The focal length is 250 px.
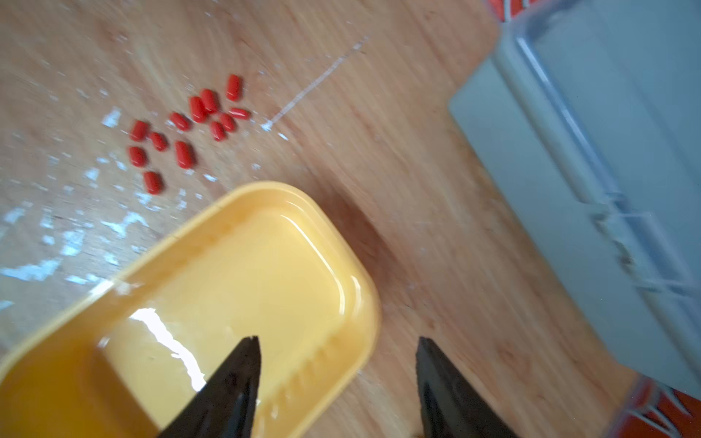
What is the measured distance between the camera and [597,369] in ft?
1.071

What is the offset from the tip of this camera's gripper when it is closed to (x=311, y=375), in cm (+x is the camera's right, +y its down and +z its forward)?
(-3.2, 9.2, 14.0)

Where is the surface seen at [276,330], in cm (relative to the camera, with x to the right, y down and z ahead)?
(-6.7, 10.6, 24.4)

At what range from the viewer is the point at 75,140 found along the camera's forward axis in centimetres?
22.8

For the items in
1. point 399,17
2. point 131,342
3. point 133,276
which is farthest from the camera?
point 399,17

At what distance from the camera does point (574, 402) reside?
31.2 cm

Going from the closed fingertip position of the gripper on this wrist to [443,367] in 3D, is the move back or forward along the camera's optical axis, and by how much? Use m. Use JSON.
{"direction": "back", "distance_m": 0.019}

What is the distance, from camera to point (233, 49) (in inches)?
10.63

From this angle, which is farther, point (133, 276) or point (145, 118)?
point (145, 118)

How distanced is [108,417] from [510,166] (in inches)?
18.00

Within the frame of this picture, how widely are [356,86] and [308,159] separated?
0.106m

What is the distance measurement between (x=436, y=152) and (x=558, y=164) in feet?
0.396

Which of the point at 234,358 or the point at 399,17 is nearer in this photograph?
the point at 234,358

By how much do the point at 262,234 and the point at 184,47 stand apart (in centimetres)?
20.2

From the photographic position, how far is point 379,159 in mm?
292

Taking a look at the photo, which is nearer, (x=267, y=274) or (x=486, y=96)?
(x=267, y=274)

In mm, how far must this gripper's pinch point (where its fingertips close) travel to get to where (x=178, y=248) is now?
169

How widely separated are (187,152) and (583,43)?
37.4 cm

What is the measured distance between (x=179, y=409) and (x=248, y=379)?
21.0 cm

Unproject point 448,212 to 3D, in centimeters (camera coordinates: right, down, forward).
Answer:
(12.9, -0.3, 30.5)

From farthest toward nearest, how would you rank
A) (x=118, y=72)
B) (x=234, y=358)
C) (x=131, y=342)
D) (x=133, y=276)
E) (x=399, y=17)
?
1. (x=399, y=17)
2. (x=118, y=72)
3. (x=131, y=342)
4. (x=133, y=276)
5. (x=234, y=358)

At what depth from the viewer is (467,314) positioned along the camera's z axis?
294 millimetres

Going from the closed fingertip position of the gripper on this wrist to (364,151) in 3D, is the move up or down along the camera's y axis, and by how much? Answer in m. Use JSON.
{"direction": "up", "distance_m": 0.121}

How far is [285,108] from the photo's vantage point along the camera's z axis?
275 mm

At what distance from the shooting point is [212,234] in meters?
0.231

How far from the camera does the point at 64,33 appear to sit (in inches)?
9.29

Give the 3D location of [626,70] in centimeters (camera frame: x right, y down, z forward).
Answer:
(23.1, -11.0, 20.1)
